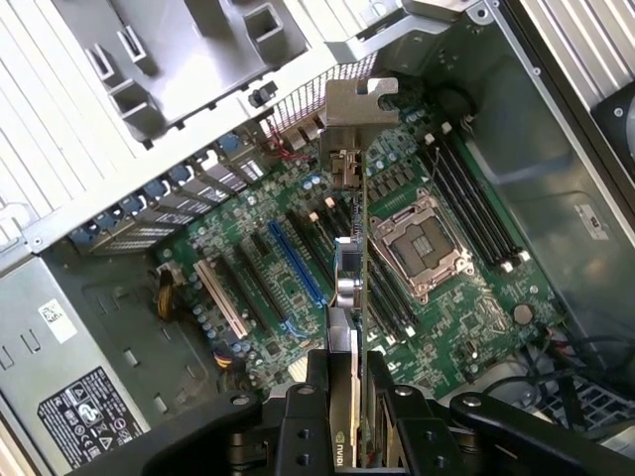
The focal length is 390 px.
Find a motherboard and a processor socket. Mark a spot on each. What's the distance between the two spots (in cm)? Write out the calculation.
Motherboard: at (459, 293), depth ≈ 39.4 cm
Processor socket: at (418, 240), depth ≈ 39.2 cm
Difference across the image ≈ 6.8 cm
Depth difference = 39.4 − 39.2 = 0.2 cm
Distance = √(difference across the image² + depth difference²) = √(6.8² + 0.2²) = 6.8 cm
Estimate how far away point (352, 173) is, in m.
0.152
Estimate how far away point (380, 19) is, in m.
0.255
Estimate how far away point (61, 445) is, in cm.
24.7
